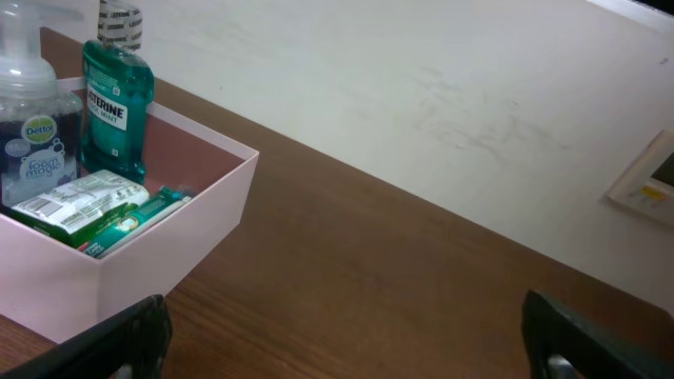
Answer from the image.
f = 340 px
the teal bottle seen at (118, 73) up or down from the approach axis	up
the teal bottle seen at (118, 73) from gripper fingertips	31 cm
